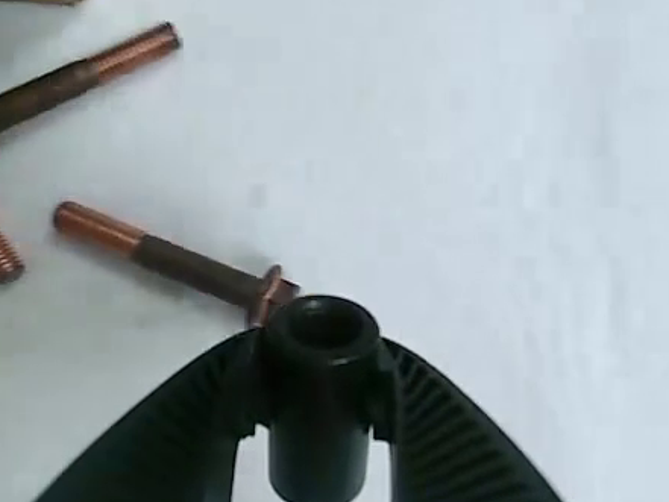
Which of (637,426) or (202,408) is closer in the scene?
(202,408)

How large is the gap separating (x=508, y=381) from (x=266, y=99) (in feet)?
0.353

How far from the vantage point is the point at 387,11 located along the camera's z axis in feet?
0.669

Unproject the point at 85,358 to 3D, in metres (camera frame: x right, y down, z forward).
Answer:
(-0.071, 0.031, 0.197)

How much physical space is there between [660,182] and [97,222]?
0.161 m

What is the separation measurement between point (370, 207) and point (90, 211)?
8.0cm

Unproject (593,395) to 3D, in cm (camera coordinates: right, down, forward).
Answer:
(7.3, 4.1, 19.2)

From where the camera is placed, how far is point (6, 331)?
0.198 metres

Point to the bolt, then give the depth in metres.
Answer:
(170,261), 0.189 metres

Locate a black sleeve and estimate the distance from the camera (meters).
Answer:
(319, 448), 0.128 meters

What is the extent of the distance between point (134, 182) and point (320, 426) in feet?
0.353

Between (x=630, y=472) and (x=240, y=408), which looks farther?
(x=630, y=472)

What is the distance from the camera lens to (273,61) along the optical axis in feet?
0.667

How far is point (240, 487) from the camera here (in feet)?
0.630

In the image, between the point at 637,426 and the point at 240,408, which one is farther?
the point at 637,426

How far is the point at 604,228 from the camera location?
0.197 metres

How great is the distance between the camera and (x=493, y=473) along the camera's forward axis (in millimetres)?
95

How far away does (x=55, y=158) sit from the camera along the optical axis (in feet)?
0.662

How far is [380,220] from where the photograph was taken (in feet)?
0.650
